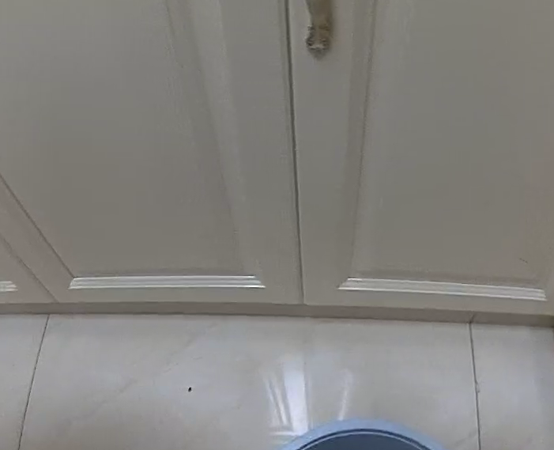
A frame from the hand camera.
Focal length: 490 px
The depth at point column 503, row 13 is 34.8 cm.
Point column 176, row 368 sits deeper in the scene than point column 499, row 281, by 14.2 cm.
The z-distance from the camera to point column 7, row 47 is 40.4 cm.
